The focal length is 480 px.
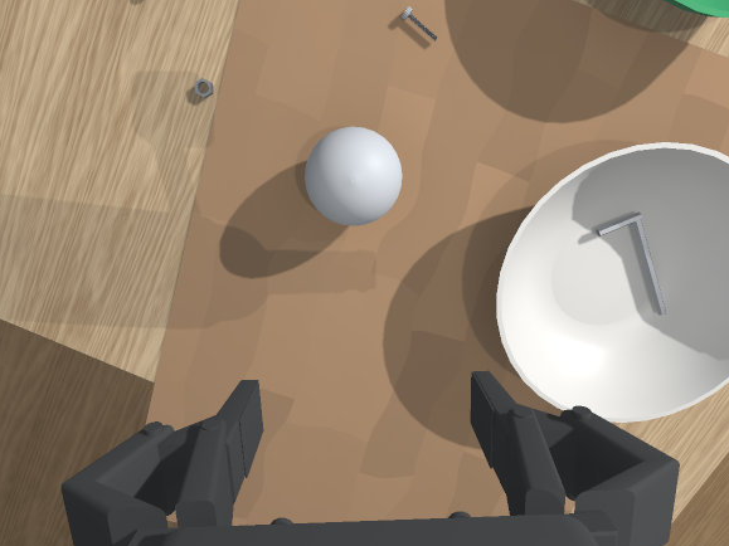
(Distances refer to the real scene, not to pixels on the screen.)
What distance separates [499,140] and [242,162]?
6.46 inches

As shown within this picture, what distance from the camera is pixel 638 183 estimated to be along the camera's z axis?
29.6 centimetres

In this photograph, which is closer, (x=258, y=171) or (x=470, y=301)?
(x=258, y=171)

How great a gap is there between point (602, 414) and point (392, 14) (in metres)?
0.28

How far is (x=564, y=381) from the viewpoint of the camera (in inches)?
12.41

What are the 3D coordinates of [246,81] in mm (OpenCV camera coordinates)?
(-73, -118, 292)

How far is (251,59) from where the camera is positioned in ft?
0.95

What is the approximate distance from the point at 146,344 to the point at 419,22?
0.28 m

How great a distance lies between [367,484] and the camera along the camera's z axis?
366 mm

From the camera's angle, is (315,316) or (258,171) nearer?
(258,171)

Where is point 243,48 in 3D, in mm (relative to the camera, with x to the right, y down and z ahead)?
(-73, -135, 287)

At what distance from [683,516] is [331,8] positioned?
4.479ft

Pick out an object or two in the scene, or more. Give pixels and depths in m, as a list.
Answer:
- nut (198,88): 0.290 m
- hex key (644,252): 0.313 m
- bowl (603,292): 0.327 m
- ball (353,176): 0.252 m
- bolt (417,22): 0.282 m

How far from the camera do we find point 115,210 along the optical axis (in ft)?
1.02

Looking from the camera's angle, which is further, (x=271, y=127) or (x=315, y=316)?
(x=315, y=316)

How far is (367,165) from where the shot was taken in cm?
25.3

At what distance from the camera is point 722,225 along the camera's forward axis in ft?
0.97

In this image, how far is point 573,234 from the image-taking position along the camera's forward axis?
0.32m
